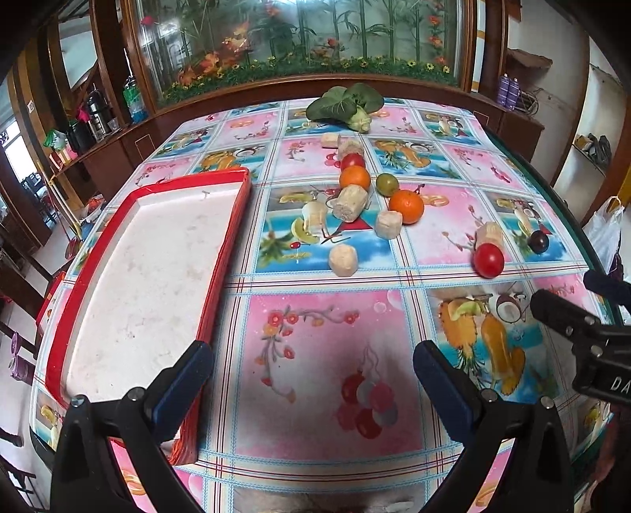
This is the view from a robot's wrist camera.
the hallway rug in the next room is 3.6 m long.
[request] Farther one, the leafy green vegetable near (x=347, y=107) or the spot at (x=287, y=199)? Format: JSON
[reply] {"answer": "leafy green vegetable near (x=347, y=107)"}
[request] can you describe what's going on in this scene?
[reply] a table with a colorful fruit-and-flower patterned cloth holds a tray on the left and a scattering of small round produce, pale chunky pieces and a leafy vegetable toward the far side. dark gripper parts reach in from the bottom and right edges. behind the table there's a big glass panel with plants and flowers in it, plus some cluttered shelves.
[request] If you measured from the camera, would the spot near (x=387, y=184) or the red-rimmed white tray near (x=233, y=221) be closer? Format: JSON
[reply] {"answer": "red-rimmed white tray"}
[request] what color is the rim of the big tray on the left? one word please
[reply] red
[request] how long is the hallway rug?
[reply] the hallway rug is 3.6 m long.
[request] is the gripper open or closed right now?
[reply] it's open
